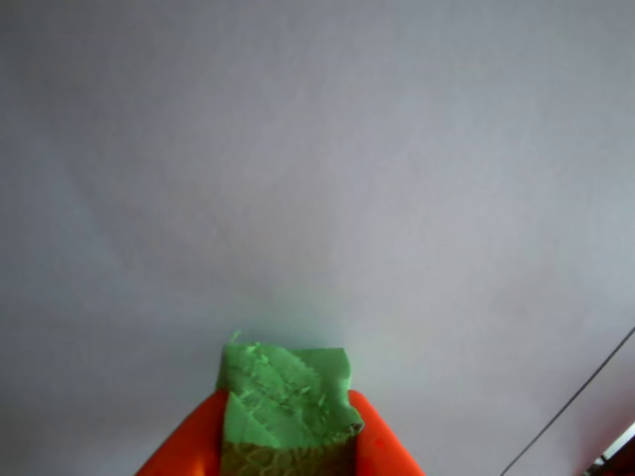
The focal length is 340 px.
**is the spot at pixel (382, 310) further away than 75mm from cam
Answer yes or no.**
yes

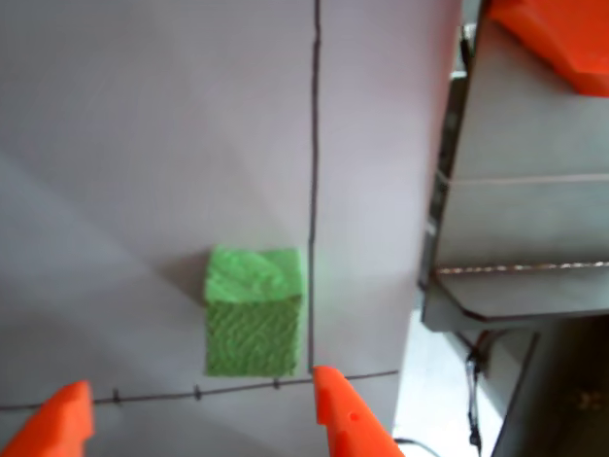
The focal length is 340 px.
**is the spot at pixel (438, 76) further away than 51mm from cam
Answer yes or no.**
yes

